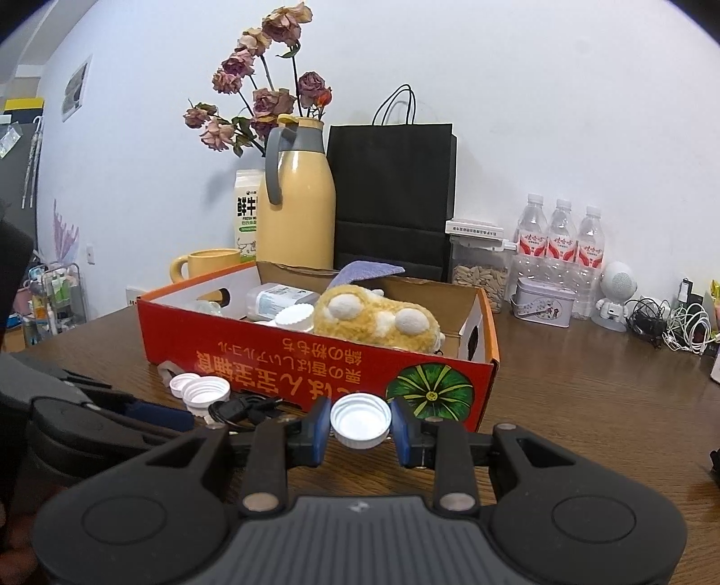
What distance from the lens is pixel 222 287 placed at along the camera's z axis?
40.7 centimetres

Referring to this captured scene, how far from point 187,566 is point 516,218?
0.71 m

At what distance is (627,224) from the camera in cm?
50.8

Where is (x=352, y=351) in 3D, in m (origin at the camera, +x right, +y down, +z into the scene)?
(-0.005, 0.017, 0.220)

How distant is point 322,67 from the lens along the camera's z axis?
0.63m

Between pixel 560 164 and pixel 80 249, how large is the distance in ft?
6.58

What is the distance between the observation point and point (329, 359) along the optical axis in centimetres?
22.8

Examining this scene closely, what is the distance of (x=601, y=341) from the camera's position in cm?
45.3

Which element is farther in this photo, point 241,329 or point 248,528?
point 241,329

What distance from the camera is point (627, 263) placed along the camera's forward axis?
0.53 m

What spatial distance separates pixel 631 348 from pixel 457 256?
0.36 meters

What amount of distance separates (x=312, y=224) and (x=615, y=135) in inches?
25.77

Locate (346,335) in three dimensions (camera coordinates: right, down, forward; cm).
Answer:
(-1.0, 0.8, 25.0)

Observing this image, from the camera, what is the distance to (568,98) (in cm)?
47.2

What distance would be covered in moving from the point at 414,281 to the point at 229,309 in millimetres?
244

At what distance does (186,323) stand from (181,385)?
54mm

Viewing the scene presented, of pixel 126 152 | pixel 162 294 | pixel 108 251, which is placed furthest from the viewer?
pixel 108 251

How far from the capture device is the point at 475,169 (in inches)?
23.78

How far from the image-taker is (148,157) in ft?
3.00

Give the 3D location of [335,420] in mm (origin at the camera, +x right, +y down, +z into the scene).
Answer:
(-9, 36, 125)

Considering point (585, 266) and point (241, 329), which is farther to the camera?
point (585, 266)

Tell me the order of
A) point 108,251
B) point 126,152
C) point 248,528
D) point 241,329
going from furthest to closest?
point 108,251 > point 126,152 > point 241,329 > point 248,528

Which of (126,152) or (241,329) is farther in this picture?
(126,152)
